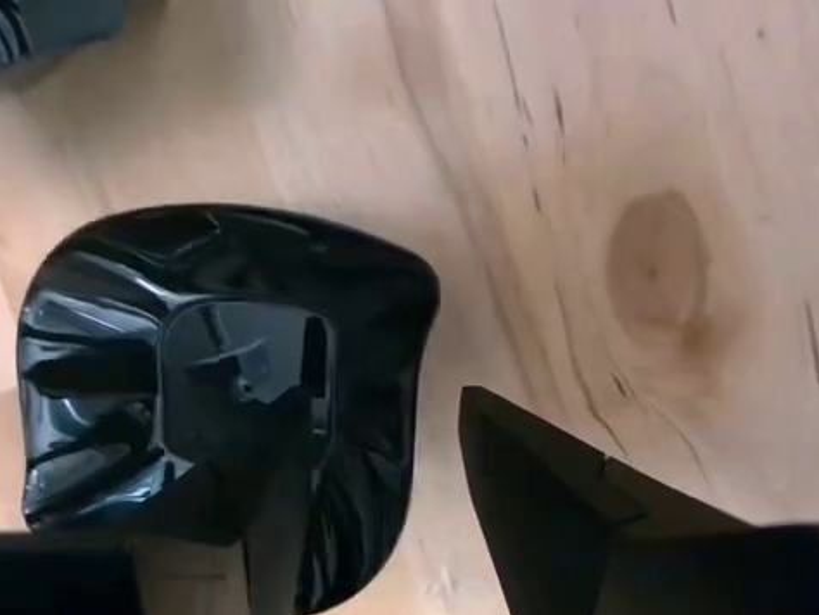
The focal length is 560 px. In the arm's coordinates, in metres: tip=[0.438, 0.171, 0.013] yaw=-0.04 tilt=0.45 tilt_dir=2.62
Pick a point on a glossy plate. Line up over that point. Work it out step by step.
Glossy plate: pixel (216, 406)
Going straight down, the gripper lands at: (394, 407)
Gap right in the picture ≈ -0.028 m
Gap up in the picture ≈ 0.002 m
Picture right, in the arm's axes = (cos(yaw), sin(yaw)) = (cos(-0.04), sin(-0.04)) = (0.999, -0.040)
Picture up, in the arm's axes = (-sin(yaw), cos(yaw)) = (0.040, 0.999)
Move = gap right × picture right + gap up × picture up = -0.028 × (0.999, -0.040) + 0.002 × (0.040, 0.999) = (-0.028, 0.003) m
Goal = tip + move = (0.438, 0.171) + (-0.028, 0.003) = (0.410, 0.174) m
Length of the move = √((-0.028)² + 0.003²) = 0.028 m
Lined up already (within 0.02 m)? 0.028 ≥ 0.02, so no
